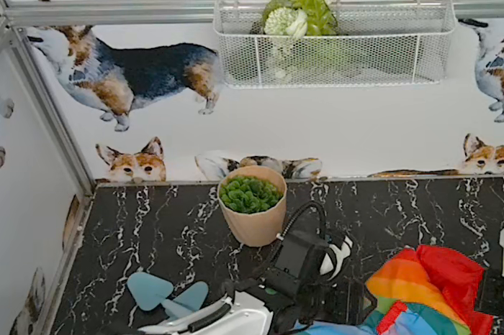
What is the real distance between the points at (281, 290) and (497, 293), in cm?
31.2
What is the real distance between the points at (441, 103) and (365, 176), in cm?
25.5
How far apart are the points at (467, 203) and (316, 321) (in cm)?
55.1
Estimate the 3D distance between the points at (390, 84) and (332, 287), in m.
0.379
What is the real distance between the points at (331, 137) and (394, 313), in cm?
46.4
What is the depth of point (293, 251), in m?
0.728
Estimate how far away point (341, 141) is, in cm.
122.7
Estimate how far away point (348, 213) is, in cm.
118.5
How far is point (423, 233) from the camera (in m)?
1.144
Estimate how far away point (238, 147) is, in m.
1.226
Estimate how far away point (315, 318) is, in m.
0.801
